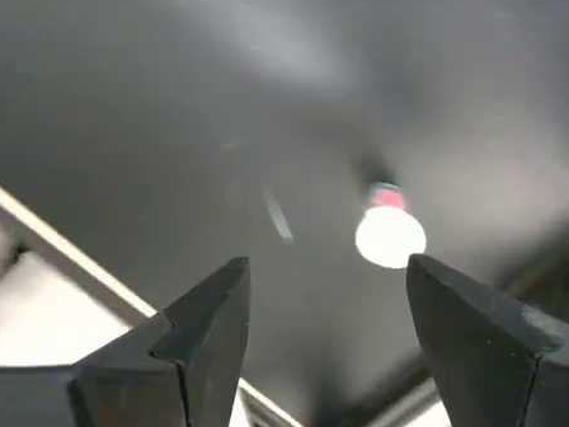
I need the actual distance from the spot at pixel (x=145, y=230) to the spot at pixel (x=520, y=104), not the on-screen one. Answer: My estimate is 9.9 in.
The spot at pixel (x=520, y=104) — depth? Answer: Depth: 8.6 in.
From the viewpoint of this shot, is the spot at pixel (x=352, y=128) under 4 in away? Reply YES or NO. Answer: NO.
